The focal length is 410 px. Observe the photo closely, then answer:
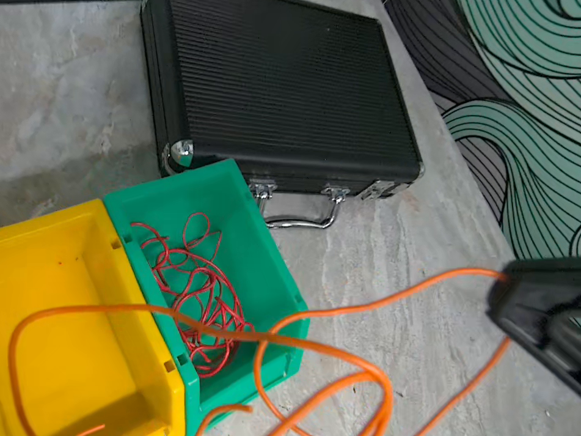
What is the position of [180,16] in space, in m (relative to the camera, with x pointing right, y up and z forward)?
(-0.107, 0.178, 0.403)

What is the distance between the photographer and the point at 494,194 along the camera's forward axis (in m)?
0.74

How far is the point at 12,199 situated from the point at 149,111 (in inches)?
6.50

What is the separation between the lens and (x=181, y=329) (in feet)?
1.10

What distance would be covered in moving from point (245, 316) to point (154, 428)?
0.13 m

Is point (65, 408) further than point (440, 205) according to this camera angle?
No

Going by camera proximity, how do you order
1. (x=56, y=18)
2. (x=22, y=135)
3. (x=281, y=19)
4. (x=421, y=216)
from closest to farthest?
(x=22, y=135) < (x=56, y=18) < (x=281, y=19) < (x=421, y=216)

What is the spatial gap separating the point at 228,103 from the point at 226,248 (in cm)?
12.7

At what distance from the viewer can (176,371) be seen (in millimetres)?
258

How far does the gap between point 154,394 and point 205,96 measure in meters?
0.25

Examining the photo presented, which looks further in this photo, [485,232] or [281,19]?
[485,232]

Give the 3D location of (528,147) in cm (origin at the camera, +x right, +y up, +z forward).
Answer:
(32.6, 8.7, 70.0)

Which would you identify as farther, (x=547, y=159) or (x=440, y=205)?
(x=547, y=159)

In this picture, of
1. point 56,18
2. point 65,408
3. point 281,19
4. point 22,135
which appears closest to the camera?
point 65,408

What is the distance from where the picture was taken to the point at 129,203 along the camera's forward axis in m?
0.29

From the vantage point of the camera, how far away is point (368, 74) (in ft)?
1.74

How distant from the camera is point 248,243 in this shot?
0.35 meters

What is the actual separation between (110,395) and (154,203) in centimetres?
14.8

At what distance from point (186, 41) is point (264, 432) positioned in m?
0.34

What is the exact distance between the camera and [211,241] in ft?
1.28

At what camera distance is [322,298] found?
1.488ft

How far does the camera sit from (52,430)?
261mm

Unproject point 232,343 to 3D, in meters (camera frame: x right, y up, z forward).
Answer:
(-0.053, -0.108, 0.365)
